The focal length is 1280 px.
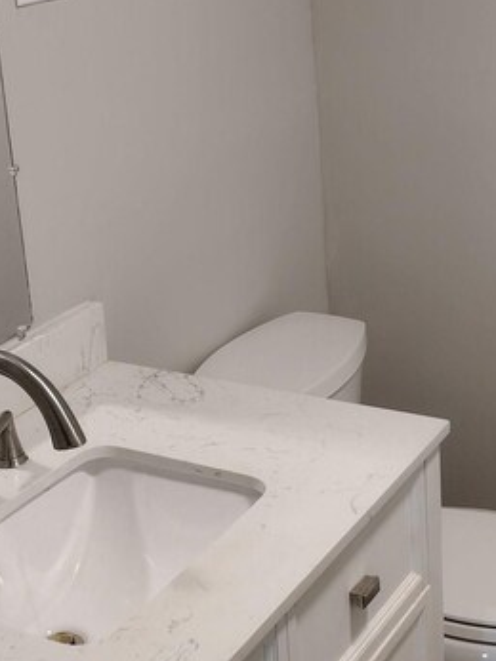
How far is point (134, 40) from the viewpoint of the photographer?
1.92m

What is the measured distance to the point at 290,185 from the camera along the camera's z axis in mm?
2446

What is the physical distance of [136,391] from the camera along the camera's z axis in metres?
1.75

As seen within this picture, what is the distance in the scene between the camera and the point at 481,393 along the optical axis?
2.55 meters

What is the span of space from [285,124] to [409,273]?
15.3 inches

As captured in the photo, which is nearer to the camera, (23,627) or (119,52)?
(23,627)

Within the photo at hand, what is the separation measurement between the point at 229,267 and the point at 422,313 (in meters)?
0.48

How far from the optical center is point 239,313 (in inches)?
90.7

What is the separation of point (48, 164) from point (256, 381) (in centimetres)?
55

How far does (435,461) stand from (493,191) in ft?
2.96

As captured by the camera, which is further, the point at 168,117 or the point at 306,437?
the point at 168,117

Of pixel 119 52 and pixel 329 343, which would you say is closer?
pixel 119 52

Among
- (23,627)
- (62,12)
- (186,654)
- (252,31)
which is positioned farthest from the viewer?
(252,31)

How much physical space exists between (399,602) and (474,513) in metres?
0.67

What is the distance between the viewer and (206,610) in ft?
4.08

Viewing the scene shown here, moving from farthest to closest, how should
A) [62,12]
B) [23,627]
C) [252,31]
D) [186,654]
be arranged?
[252,31] → [62,12] → [23,627] → [186,654]

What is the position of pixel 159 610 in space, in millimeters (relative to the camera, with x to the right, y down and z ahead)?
(-86, 268, 1243)

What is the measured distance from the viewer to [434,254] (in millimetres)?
2497

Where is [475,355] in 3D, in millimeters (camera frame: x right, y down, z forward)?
(434, 45, 2525)

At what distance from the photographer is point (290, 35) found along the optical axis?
2392mm

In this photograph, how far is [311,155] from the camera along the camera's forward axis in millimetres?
2518

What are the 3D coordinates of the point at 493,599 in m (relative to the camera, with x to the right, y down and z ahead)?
(0.36, 0.40, 1.98)

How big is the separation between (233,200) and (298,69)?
35 centimetres
